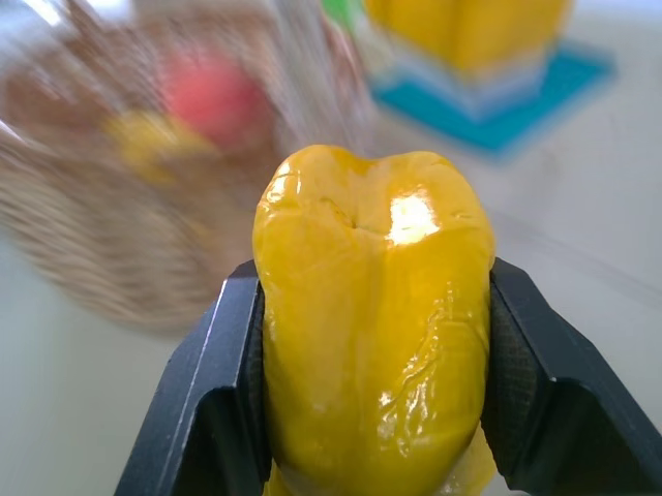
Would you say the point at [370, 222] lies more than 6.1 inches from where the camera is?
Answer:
nope
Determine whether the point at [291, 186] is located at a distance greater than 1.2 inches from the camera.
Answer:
yep
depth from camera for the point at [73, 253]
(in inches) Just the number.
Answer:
6.8
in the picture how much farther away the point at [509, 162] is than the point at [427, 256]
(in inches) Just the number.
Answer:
9.5
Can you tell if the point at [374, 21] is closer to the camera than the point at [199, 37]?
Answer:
nope
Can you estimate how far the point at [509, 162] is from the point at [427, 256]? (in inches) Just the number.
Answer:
11.0
